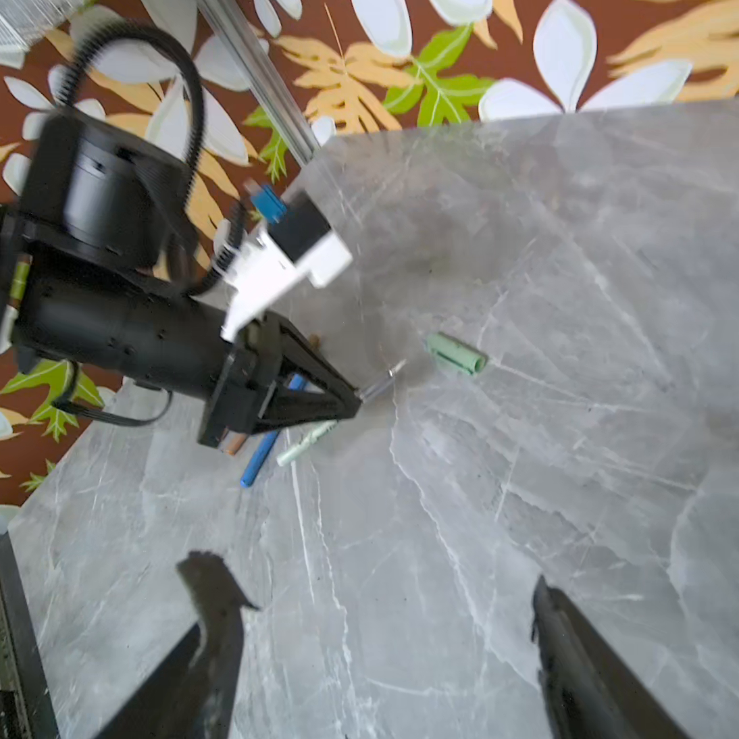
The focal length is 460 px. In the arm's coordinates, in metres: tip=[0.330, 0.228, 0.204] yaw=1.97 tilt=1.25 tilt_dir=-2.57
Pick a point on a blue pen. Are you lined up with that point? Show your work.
Blue pen: pixel (257, 466)
Where the gripper would land if it went straight down: (562, 721)
Error right in the image: about -0.219 m
Error up in the image: about 0.184 m
Image right, in the arm's axes = (cos(yaw), sin(yaw)) = (cos(1.97), sin(1.97)) = (-0.389, 0.921)
Image up, in the arm's axes = (-sin(yaw), cos(yaw)) = (-0.921, -0.389)
Move = error right * image right + error up * image up = -0.219 * (-0.389, 0.921) + 0.184 * (-0.921, -0.389) = (-0.084, -0.273) m
Goal = tip + move = (0.330, 0.228) + (-0.084, -0.273) = (0.246, -0.045) m
Distance to move = sqrt((-0.084)^2 + (-0.273)^2) = 0.286 m
Lined up (within 0.02 m)? 0.286 >= 0.02, so no
